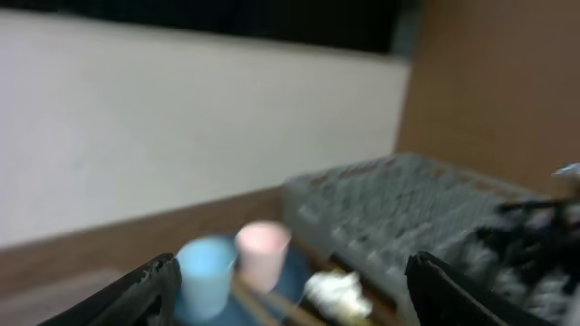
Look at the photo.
1. how far to strafe and how far to raise or lower to aim at the large round blue plate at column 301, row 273
Right 14 millimeters and down 271 millimeters.
2. Camera distance of the large round blue plate?
444 millimeters.
